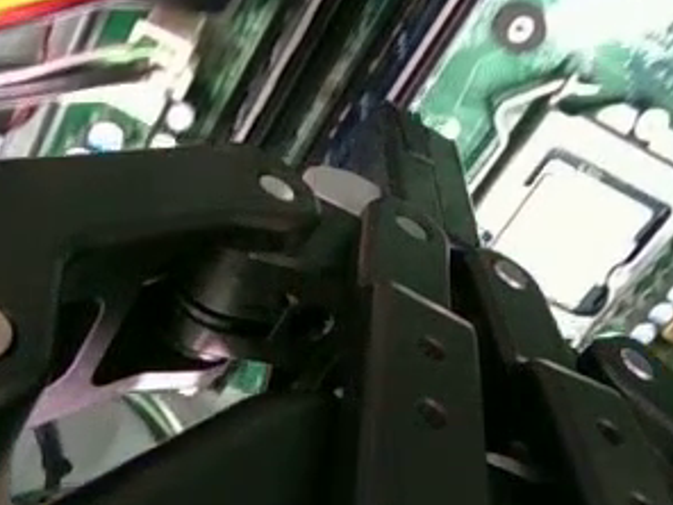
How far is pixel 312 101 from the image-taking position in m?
0.203

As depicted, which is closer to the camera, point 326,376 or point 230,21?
point 326,376

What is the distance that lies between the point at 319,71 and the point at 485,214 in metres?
0.053

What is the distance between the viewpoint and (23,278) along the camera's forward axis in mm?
82

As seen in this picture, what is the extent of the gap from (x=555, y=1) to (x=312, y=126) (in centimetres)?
6.0

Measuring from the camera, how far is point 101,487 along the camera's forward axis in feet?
0.235

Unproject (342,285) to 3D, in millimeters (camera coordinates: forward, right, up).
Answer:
(115, 1, -4)

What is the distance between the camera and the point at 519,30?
0.644 ft

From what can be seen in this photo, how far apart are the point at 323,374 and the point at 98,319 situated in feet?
0.085

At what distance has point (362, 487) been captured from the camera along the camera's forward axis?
7.2 cm

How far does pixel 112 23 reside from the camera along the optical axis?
0.176 meters

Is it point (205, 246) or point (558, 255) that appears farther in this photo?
point (558, 255)

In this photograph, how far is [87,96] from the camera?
0.552 ft

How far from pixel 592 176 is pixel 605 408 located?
118 millimetres

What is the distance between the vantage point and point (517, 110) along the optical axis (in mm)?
206

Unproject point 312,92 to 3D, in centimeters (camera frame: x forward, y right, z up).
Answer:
(20.1, -0.5, 3.6)

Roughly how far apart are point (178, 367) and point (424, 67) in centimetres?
10.7

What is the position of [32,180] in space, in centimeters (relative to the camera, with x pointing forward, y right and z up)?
(9.5, -3.2, 0.8)

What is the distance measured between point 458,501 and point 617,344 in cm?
6.2

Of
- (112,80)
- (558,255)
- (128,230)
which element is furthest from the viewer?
(558,255)

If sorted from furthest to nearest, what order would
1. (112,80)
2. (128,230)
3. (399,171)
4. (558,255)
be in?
(558,255) > (112,80) > (399,171) > (128,230)

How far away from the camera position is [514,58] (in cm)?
20.0
